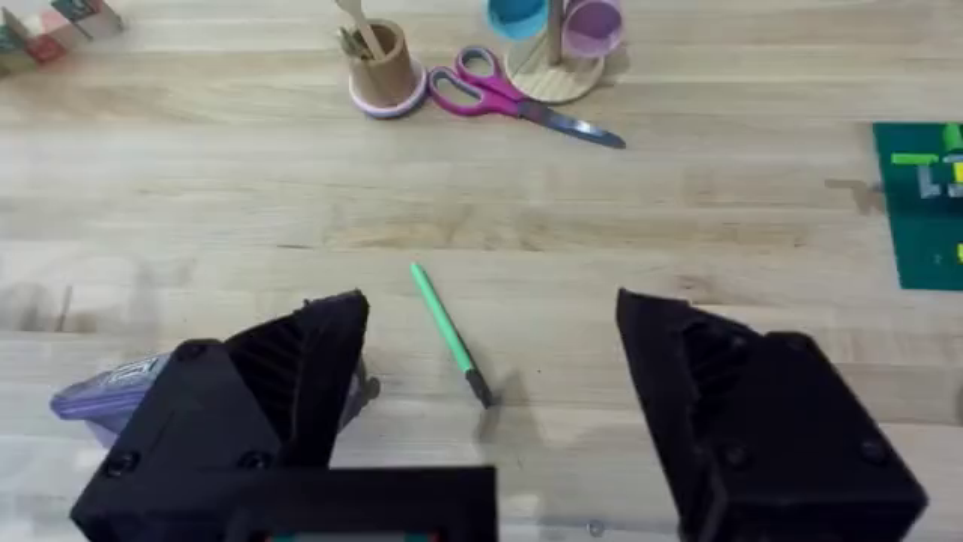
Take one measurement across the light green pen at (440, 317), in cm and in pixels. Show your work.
Actual size ≈ 14.5 cm
Edges: (411, 263), (490, 407)
Size in the image = √((490 - 411)² + (407 - 263)²) = 164 px
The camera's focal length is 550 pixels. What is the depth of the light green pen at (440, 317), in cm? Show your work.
Distance from the camera = focal length · actual size / size in the image = 550 · 14.5 / 164 = 48.6 cm
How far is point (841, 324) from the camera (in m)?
0.451
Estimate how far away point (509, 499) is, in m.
0.430
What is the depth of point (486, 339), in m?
0.473
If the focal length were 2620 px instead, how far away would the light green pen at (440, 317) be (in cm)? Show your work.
Distance from the camera = focal length · actual size / size in the image = 2620 · 14.5 / 164 = 231.6 cm
